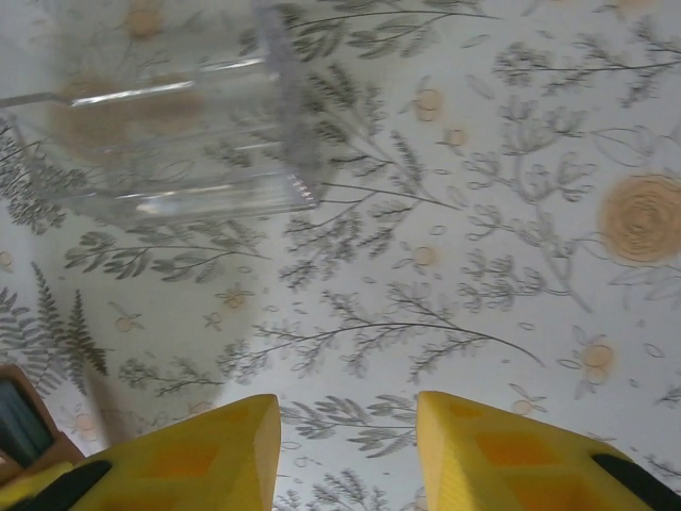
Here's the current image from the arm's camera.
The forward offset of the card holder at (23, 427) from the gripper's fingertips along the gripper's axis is 6.2 centimetres.
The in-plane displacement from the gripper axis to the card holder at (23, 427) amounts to 14.0 centimetres left and 7.2 centimetres down.
